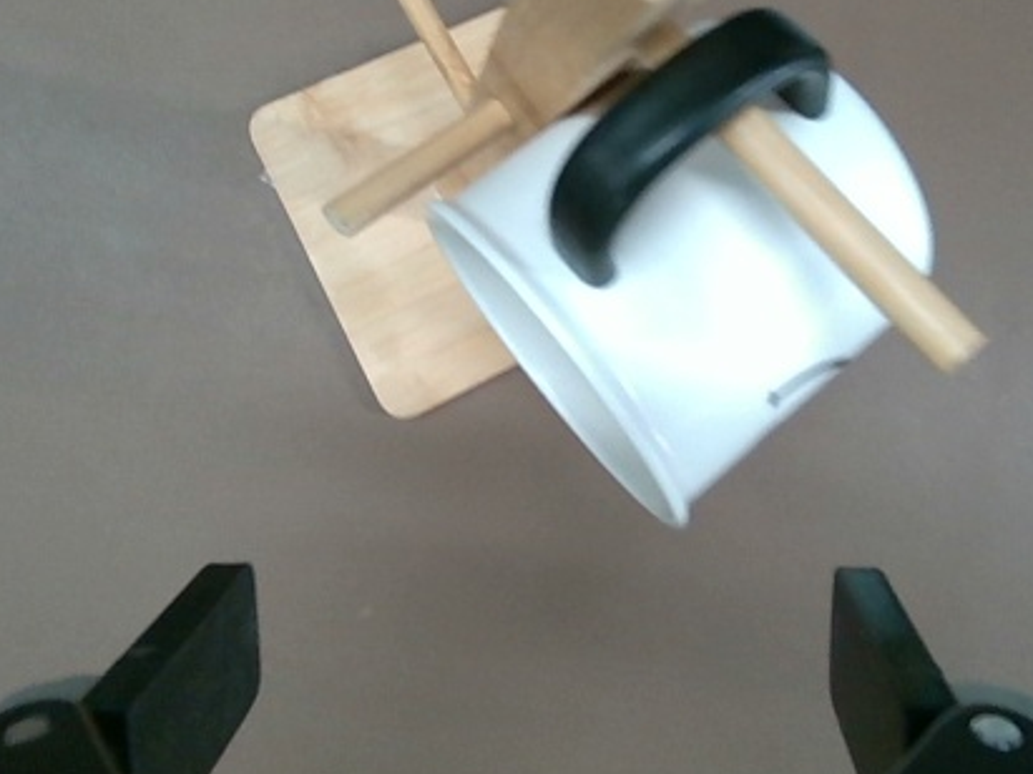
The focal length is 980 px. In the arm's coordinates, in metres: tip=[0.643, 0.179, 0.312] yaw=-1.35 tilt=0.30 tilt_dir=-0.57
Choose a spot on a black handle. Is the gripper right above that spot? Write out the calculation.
Black handle: pixel (757, 54)
Spot straight below the gripper: (448, 460)
Error right in the image ≈ 0.037 m
Error up in the image ≈ 0.096 m
Image right, in the arm's axes = (cos(yaw), sin(yaw)) = (cos(-1.35), sin(-1.35)) = (0.219, -0.976)
Image up, in the arm's axes = (-sin(yaw), cos(yaw)) = (0.976, 0.219)
Move = error right · image right + error up · image up = 0.037 · (0.219, -0.976) + 0.096 · (0.976, 0.219) = (0.102, -0.015) m
Target = tip + move = (0.643, 0.179) + (0.102, -0.015) = (0.745, 0.164) m
Distance to move = √(0.102² + (-0.015)²) = 0.103 m
Lined up (within 0.02 m)? 0.103 ≥ 0.02, so no
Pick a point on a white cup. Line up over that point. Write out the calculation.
White cup: pixel (674, 365)
Spot straight below the gripper: (448, 460)
Error right in the image ≈ 0.030 m
Error up in the image ≈ 0.042 m
Image right, in the arm's axes = (cos(yaw), sin(yaw)) = (cos(-1.35), sin(-1.35)) = (0.219, -0.976)
Image up, in the arm's axes = (-sin(yaw), cos(yaw)) = (0.976, 0.219)
Move = error right · image right + error up · image up = 0.030 · (0.219, -0.976) + 0.042 · (0.976, 0.219) = (0.048, -0.020) m
Target = tip + move = (0.643, 0.179) + (0.048, -0.020) = (0.691, 0.159) m
Distance to move = √(0.048² + (-0.020)²) = 0.052 m
Lined up before moving (within 0.02 m)? 0.052 ≥ 0.02, so no
